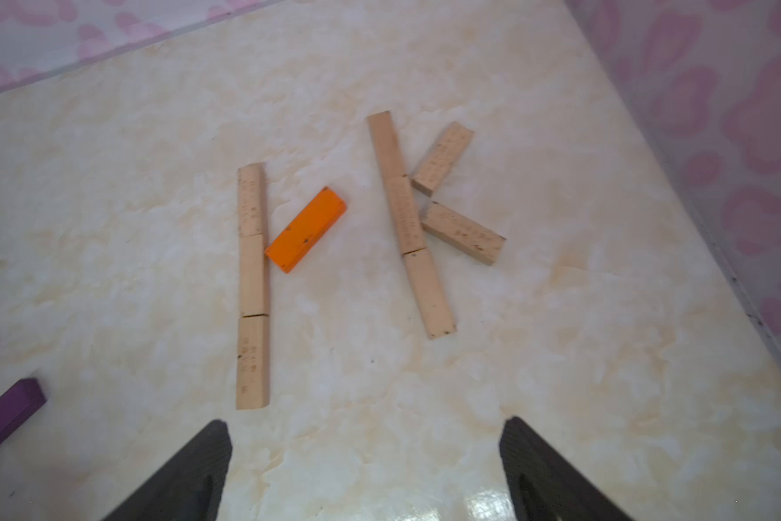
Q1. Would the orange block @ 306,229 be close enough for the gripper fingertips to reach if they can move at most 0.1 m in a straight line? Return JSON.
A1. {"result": false}

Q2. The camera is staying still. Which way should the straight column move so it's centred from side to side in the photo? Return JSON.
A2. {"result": "right"}

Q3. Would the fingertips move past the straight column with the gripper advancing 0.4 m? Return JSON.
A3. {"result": true}

